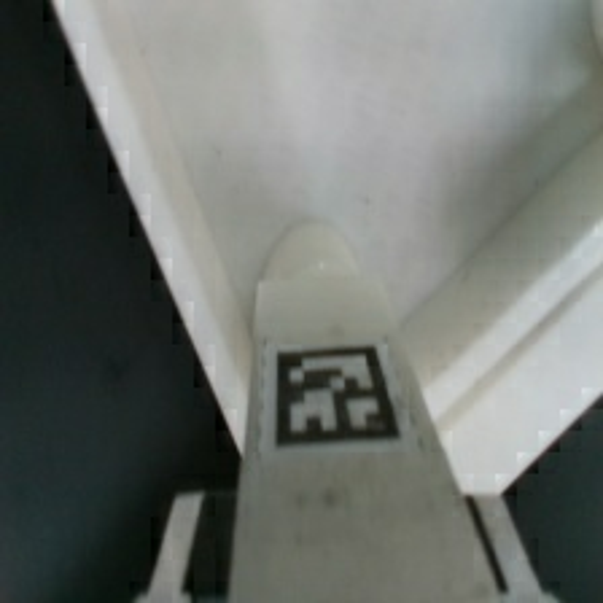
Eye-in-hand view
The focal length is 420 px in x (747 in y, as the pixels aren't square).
<question>Find the depth of pixel (270, 92). Roughly is fine. Spell it out.</question>
<answer>twelve centimetres</answer>
<question>Along the viewing direction, how far away is pixel (561, 504)? Roughly is fine. Spell it out.</question>
<answer>sixteen centimetres</answer>
<question>How far is pixel (162, 232) from me, looking through this camera? Roughly is fine. Spell it out.</question>
<answer>ten centimetres</answer>
<question>How far away does pixel (572, 569) sit from the point where this was shot? Roughly is fine. Spell it out.</question>
<answer>seventeen centimetres</answer>
<question>Can you tell how much farther the camera is from pixel (537, 537) than from pixel (82, 173)? Roughly is fine. Spell it out.</question>
<answer>four centimetres</answer>
